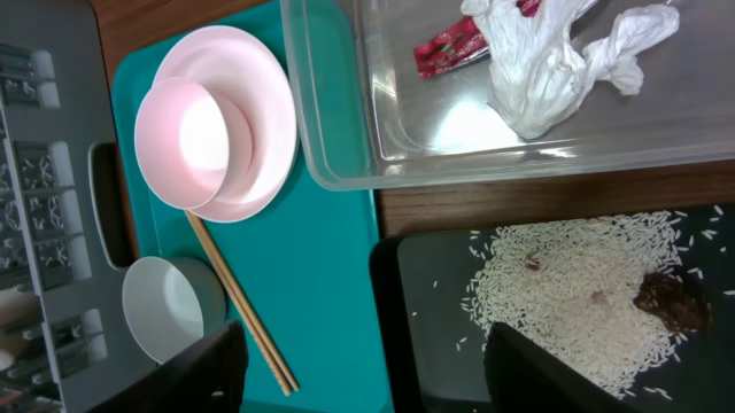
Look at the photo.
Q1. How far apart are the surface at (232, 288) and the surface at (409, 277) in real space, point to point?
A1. ~7.8 inches

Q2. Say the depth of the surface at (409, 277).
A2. ~12.7 inches

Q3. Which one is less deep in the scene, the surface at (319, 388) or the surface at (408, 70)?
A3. The surface at (408, 70)

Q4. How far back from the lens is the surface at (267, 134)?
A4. ~14.1 inches

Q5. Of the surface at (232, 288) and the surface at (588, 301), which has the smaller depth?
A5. The surface at (588, 301)

